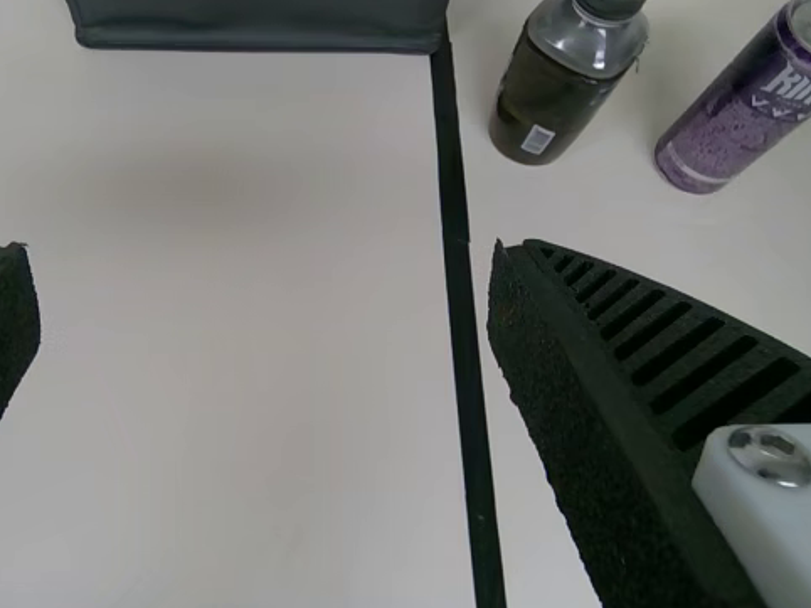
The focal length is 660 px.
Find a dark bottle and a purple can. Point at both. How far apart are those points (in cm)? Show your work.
Dark bottle: pixel (571, 68), depth ≈ 39.4 cm
Purple can: pixel (756, 110), depth ≈ 40.1 cm
Offset in the image plane ≈ 12.0 cm
Depth offset = 40.1 - 39.4 = 0.7 cm
Total distance = √(offset in the image plane² + depth offset²) = √(12.0² + 0.7²) = 12.0 cm
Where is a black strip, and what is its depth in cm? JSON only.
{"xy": [460, 288], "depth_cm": 45.8}
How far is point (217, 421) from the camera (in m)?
0.42
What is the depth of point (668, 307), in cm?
8.6
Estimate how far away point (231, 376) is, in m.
0.43
